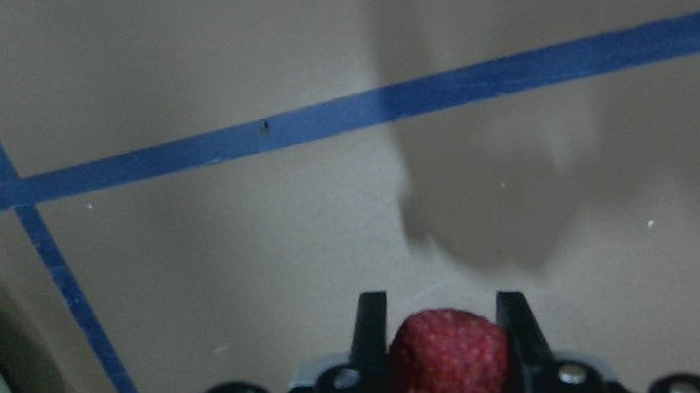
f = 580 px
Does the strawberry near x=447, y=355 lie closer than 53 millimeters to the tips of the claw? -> yes
